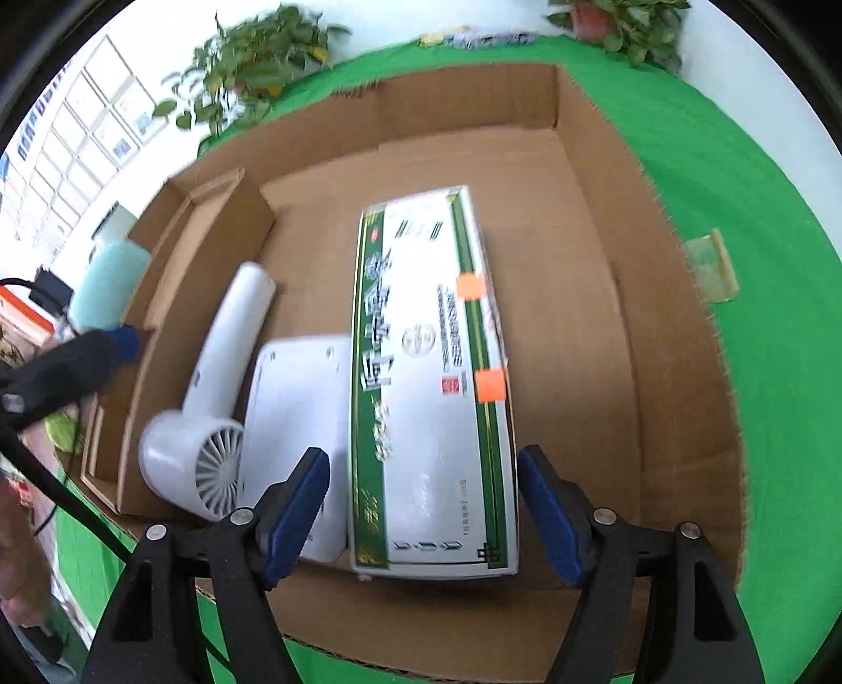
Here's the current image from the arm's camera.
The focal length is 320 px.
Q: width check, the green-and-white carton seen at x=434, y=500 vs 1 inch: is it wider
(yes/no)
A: yes
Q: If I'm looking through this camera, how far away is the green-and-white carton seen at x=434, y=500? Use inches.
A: 3.8 inches
